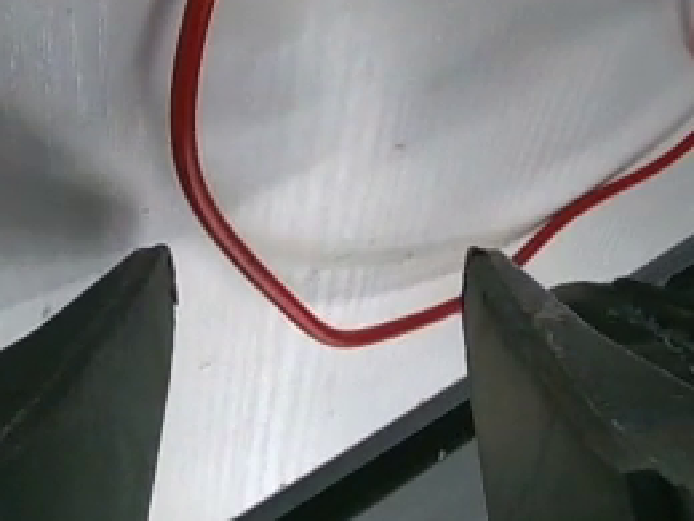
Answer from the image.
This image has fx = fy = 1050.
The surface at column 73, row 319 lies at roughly 0.11 meters from the camera.
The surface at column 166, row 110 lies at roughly 0.14 meters from the camera.
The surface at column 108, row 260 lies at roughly 0.15 meters from the camera.
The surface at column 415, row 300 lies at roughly 0.23 meters from the camera.
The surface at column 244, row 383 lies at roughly 0.20 meters from the camera.
